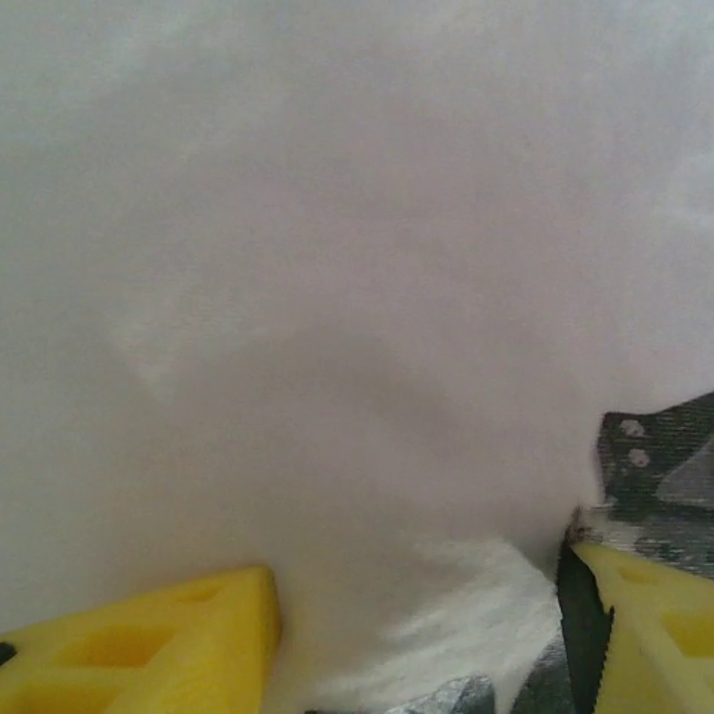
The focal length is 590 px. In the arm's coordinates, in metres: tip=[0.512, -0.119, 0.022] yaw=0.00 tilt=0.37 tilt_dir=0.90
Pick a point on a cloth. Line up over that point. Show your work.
Cloth: pixel (310, 281)
Spot straight below the gripper: (408, 563)
Offset right in the image ≈ -0.014 m
Offset up in the image ≈ 0.046 m
Image right, in the arm's axes = (cos(yaw), sin(yaw)) = (cos(0.00), sin(0.00)) = (1.000, 0.000)
Image up, in the arm's axes = (-sin(yaw), cos(yaw)) = (0.000, 1.000)
Move = offset right × image right + offset up × image up = -0.014 × (1.000, 0.000) + 0.046 × (0.000, 1.000) = (-0.014, 0.046) m
New position = tip + move = (0.512, -0.119) + (-0.014, 0.046) = (0.498, -0.073) m
Distance to move = √((-0.014)² + 0.046²) = 0.048 m
Lined up before moving (within 0.02 m)? 0.048 ≥ 0.02, so no
